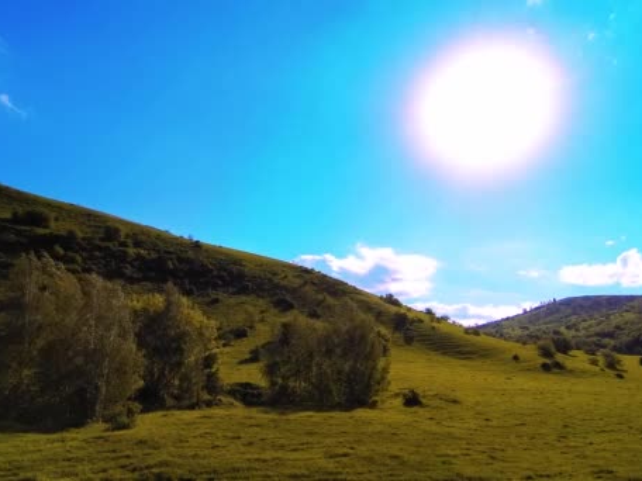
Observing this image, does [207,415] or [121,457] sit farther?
[207,415]

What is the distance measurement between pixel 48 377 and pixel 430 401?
36515 mm

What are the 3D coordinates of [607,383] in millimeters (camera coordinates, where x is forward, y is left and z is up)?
(74963, -43706, -21903)

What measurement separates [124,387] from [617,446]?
34.6 meters

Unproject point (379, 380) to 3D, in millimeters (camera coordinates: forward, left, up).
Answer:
(51895, -6251, -15162)

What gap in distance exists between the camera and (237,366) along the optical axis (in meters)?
64.6

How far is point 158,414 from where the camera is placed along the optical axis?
128 ft

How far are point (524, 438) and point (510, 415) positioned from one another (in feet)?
33.1

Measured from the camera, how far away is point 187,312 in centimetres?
4614

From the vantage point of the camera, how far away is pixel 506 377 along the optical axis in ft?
244

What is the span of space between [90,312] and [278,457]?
715 inches

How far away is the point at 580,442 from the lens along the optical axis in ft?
111

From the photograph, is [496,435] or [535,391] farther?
[535,391]

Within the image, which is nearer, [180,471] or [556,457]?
[180,471]

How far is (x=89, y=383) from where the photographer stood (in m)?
33.3

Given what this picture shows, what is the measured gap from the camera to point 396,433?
109 ft

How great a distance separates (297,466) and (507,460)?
1217cm

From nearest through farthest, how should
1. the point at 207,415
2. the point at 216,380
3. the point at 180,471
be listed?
the point at 180,471 → the point at 207,415 → the point at 216,380

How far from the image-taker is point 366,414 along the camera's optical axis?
4238 cm

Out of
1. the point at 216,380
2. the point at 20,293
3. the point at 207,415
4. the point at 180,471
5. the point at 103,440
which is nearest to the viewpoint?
the point at 180,471

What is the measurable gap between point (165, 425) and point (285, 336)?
802 inches

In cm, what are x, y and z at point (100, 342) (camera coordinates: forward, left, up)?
(3370, 1586, -736)

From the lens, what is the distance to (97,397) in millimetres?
33565
